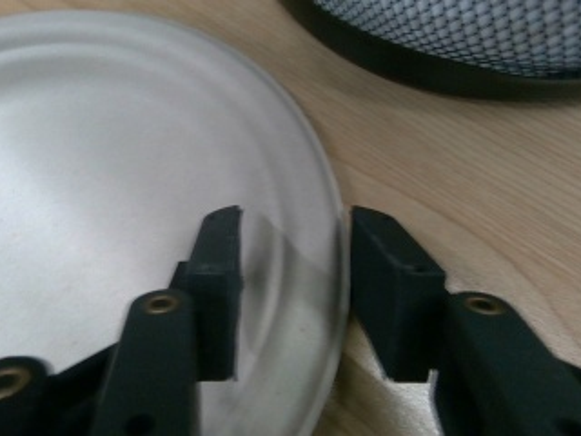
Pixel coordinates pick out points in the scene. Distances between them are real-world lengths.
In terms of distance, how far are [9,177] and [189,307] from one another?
3.90 inches

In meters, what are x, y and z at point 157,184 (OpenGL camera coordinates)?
(-0.042, 0.011, -0.121)

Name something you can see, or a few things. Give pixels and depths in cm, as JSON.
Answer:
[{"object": "plate", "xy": [59, 182], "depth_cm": 12.1}]

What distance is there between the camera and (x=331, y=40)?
0.457 ft

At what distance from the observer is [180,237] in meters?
0.114

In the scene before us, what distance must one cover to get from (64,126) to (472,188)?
135 mm

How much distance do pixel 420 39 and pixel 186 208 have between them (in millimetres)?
86

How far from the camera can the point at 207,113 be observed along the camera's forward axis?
0.128 metres

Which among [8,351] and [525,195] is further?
[525,195]

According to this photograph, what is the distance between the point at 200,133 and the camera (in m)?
0.128

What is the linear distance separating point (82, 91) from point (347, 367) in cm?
12.7

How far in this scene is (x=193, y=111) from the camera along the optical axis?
0.424ft

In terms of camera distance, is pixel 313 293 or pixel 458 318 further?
pixel 313 293

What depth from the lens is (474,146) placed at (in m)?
0.129

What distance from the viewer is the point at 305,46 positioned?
14.5 centimetres

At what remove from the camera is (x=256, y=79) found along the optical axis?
128 millimetres

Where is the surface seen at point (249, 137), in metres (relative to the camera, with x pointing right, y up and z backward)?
(-0.013, 0.025, -0.122)
